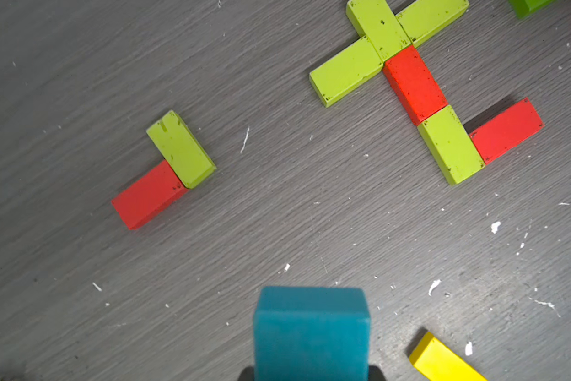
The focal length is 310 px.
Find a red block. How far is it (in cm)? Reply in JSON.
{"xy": [405, 69], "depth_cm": 26.5}
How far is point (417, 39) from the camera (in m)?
0.267
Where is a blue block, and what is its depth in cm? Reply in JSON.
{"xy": [310, 323], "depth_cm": 7.3}
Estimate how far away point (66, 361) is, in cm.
28.3
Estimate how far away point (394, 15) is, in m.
0.266
